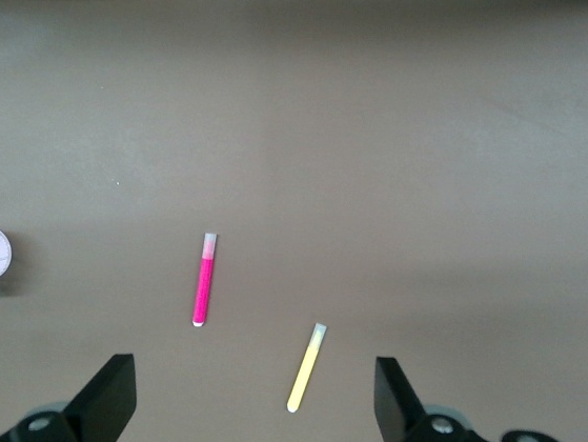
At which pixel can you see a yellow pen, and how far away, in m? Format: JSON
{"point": [306, 368], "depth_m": 0.583}
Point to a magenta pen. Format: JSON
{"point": [204, 279]}
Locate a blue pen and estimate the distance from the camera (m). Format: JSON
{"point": null, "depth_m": null}
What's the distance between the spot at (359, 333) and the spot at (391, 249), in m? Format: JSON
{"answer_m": 0.127}
